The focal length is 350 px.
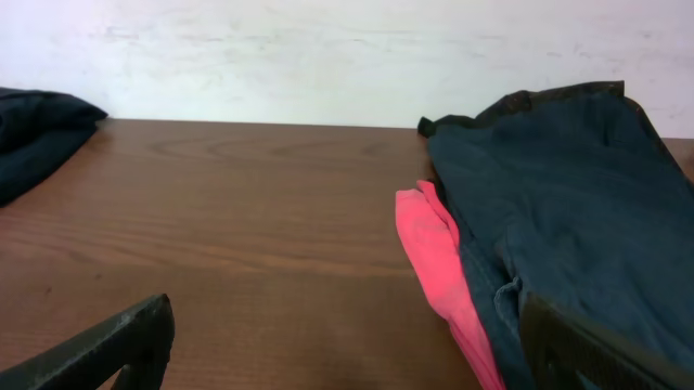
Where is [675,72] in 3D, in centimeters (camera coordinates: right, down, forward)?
(49.9, -18.3, 52.6)

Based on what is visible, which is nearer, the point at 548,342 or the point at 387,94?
the point at 548,342

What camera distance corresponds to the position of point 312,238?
37.1 cm

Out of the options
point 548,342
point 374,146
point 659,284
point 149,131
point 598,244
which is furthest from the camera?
point 149,131

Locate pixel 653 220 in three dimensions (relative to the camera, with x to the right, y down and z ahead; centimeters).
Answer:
(30.1, 2.6, 33.8)

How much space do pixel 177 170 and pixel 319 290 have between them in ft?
0.968

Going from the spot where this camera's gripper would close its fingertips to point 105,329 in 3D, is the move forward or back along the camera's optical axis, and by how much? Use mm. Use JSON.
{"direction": "back", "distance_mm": 22}

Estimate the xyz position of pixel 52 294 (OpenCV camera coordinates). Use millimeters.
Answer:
(-258, 89, 308)

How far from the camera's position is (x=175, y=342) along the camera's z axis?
271mm

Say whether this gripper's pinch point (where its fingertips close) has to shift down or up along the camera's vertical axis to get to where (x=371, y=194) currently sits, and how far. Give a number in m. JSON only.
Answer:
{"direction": "up", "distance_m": 0.034}

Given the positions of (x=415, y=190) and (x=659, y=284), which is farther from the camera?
(x=415, y=190)

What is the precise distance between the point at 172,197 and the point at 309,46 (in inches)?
11.91

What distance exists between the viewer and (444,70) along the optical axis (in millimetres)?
548

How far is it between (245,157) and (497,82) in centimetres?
40.6

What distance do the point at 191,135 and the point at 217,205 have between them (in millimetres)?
214

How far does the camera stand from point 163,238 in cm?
36.9

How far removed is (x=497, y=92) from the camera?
0.560 meters

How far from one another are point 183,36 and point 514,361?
1.972ft

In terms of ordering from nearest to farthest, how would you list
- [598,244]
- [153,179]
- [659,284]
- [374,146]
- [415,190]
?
[659,284] → [598,244] → [415,190] → [153,179] → [374,146]

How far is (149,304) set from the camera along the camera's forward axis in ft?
0.282

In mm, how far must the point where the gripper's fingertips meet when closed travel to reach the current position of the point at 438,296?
228

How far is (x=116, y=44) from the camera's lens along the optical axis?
0.562 metres

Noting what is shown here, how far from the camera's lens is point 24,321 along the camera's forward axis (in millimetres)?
285

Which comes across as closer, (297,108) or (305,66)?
(305,66)

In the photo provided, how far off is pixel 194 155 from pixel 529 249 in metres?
0.454

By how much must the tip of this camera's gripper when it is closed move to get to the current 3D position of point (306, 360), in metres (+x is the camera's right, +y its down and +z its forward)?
(-0.028, 0.089, 0.165)

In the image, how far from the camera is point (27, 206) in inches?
16.26
